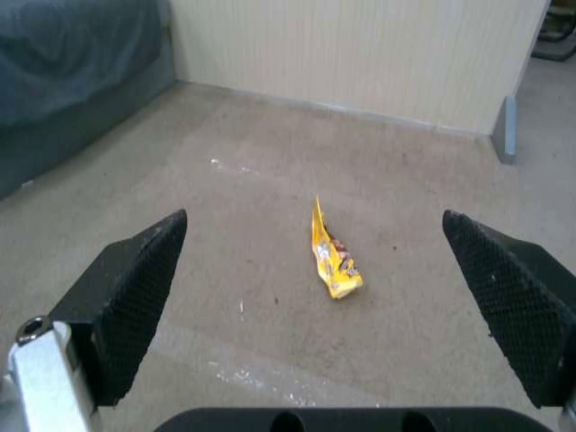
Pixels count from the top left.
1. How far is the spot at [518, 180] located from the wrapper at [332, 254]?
65.6 cm.
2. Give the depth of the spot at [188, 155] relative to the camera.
90.4 cm.
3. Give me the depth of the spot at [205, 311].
54.6 cm.
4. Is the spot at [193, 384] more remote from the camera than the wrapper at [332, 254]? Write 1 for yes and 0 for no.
0
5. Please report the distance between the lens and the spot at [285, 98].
119.6 cm.
